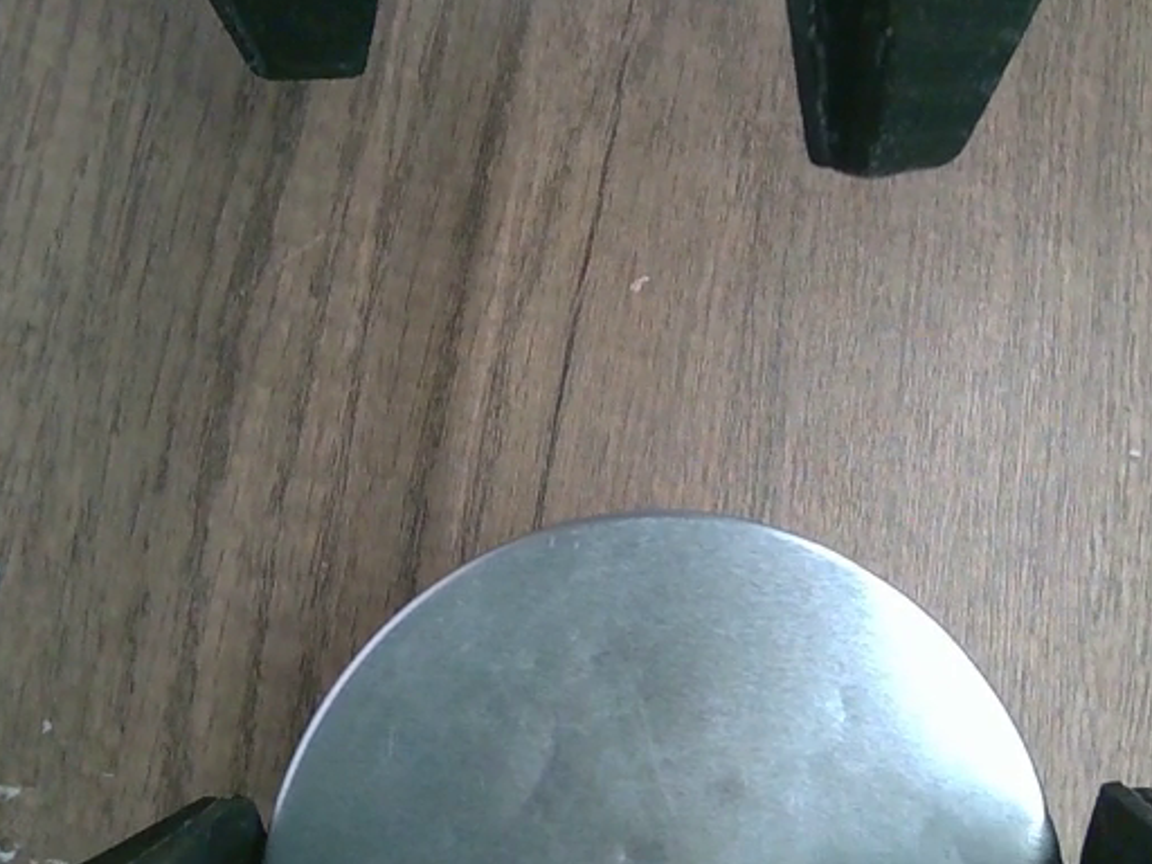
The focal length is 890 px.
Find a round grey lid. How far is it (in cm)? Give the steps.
Pixel: (660, 786)
Opposite edges: (284, 786), (1038, 786)
Apparent size = 1038 - 284 = 754 px
Real size ≈ 7.6 cm
Distance = focal length × real size / apparent size = 890 × 7.6 / 754 = 9.0 cm
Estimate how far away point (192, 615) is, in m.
0.154
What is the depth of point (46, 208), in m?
0.158
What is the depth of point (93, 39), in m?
0.162
